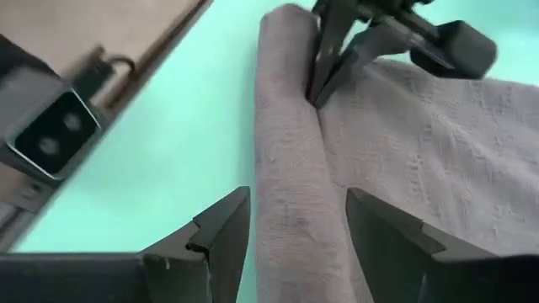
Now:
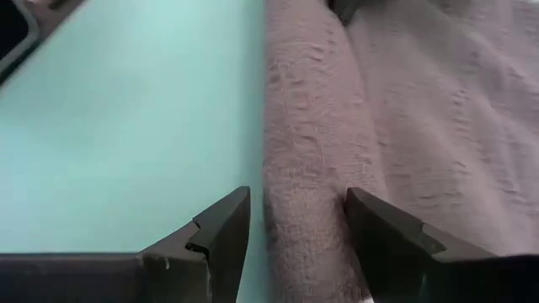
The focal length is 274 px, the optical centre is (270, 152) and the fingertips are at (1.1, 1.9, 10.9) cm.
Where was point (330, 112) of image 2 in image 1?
[302, 181]
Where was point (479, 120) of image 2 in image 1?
[432, 181]
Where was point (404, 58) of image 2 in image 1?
[369, 131]
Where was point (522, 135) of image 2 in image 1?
[470, 192]
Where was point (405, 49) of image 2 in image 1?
[370, 123]
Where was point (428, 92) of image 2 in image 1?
[388, 159]
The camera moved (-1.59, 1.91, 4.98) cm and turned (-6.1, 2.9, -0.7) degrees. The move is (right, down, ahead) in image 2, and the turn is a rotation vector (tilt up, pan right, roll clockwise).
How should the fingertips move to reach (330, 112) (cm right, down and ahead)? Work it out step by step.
Same point in image 1: (302, 181)
Lens distortion: small
Without the rotation = (302, 181) rotated by (6.1, -2.9, 0.7) degrees = (288, 152)
Disparity in x = 288 - 330 = -42 px
Pixels from centre = 288 - 270 = 18 px
Depth = (focal length * move right - pixels from centre * move ahead) / disparity = (274 * (-1.59) - 18 * 4.98) / (-42) = (-435.66 - 89.64) / (-42) = -525.3 / (-42) = 12.5 cm
Right of the camera = (x - centre x) * depth / focal length = (330 - 270) * 12.5 / 274 = 2.7 cm
Down from the camera = (y - centre y) * depth / focal length = (112 - 152) * 12.5 / 274 = -1.8 cm
Offset = (right, down, depth) - fingertips = (2.7, -1.8, 12.5) - (1.1, 1.9, 10.9) = (1.6, -3.7, 1.6) cm
Between the fingers? no
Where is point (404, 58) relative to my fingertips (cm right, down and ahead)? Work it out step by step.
Same point in image 1: (369, 131)
Lens distortion: small
Without the rotation = (369, 131) rotated by (6.1, -2.9, 0.7) degrees = (355, 103)
Disparity in x = 355 - 404 = -49 px
Pixels from centre = 355 - 270 = 85 px
Depth = (focal length * move right - pixels from centre * move ahead) / disparity = (274 * (-1.59) - 85 * 4.98) / (-49) = (-435.66 - 423.3) / (-49) = -858.96 / (-49) = 17.5 cm
Right of the camera = (x - centre x) * depth / focal length = (404 - 270) * 17.5 / 274 = 8.6 cm
Down from the camera = (y - centre y) * depth / focal length = (58 - 152) * 17.5 / 274 = -6.0 cm
Offset = (right, down, depth) - fingertips = (8.6, -6.0, 17.5) - (1.1, 1.9, 10.9) = (7.5, -7.9, 6.6) cm
Between the fingers? no
